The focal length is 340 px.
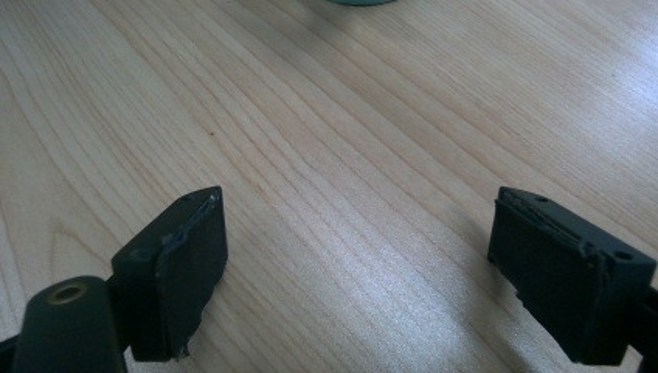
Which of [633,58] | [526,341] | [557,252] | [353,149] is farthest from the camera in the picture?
[633,58]

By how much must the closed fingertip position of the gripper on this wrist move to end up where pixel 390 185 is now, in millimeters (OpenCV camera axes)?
(12, -7, 1)

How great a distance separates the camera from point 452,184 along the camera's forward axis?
11.4 centimetres

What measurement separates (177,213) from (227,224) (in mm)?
37

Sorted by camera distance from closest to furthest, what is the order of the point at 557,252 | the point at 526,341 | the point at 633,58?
the point at 557,252 → the point at 526,341 → the point at 633,58

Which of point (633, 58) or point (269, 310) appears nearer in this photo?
point (269, 310)

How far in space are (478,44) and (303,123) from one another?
87 mm

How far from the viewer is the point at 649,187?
0.113 m

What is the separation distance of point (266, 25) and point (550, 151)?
128mm

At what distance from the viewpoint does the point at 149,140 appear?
123 millimetres

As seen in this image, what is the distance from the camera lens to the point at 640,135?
12.3 centimetres

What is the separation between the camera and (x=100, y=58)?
0.472ft

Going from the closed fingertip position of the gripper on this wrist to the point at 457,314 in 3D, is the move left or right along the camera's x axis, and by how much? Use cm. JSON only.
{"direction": "right", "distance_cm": 2.7}

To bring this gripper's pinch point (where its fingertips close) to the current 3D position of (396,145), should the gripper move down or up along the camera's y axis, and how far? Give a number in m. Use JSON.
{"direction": "up", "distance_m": 0.021}

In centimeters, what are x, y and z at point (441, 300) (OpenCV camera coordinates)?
(3.2, 3.3, 9.6)

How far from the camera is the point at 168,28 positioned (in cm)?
15.3

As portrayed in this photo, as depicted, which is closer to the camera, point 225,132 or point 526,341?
point 526,341

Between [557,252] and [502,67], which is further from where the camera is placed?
[502,67]

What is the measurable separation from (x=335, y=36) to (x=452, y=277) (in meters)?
0.111

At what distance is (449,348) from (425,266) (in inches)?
0.89

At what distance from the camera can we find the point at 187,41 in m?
0.149

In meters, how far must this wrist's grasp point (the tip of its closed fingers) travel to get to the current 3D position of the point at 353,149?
0.021

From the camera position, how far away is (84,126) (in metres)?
0.126

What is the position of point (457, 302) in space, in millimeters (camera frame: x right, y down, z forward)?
(37, 33, 96)

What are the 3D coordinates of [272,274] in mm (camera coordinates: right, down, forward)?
(-17, 26, 100)

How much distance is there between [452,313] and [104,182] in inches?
4.69

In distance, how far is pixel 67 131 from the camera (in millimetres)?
125
